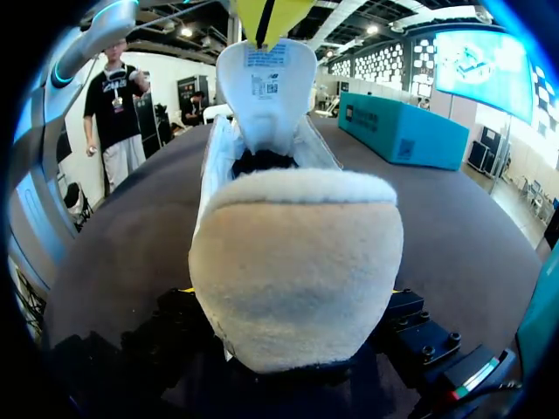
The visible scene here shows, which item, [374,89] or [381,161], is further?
[374,89]

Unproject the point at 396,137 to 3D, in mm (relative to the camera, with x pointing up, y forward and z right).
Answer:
(162, 316, 221)

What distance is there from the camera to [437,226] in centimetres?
19.4

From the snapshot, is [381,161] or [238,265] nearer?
[238,265]

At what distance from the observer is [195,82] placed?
324.4cm

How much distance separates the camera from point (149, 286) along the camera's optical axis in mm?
125

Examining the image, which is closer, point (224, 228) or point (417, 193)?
point (224, 228)

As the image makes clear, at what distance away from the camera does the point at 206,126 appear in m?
0.71

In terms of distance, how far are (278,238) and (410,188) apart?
315 millimetres

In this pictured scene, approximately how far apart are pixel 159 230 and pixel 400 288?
26.9cm

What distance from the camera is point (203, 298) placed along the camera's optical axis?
0.05m

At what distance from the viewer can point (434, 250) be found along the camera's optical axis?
0.16 meters

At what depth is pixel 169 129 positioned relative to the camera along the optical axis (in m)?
2.71

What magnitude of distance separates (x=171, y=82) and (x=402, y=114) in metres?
4.97

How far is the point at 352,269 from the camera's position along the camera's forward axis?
0.05 meters

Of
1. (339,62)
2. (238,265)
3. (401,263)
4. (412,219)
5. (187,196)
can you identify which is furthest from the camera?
(339,62)

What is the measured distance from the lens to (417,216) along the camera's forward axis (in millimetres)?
211

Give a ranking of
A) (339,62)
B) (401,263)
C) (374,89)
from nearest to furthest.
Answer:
(401,263) → (374,89) → (339,62)

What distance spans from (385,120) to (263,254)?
42.4cm

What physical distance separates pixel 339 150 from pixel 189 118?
382.8 cm

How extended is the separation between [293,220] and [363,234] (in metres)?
0.02

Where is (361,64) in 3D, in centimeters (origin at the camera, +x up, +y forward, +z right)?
(511.8, 435.1, 235.8)

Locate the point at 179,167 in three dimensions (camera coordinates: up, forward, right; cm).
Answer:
(10.3, 33.6, -24.4)
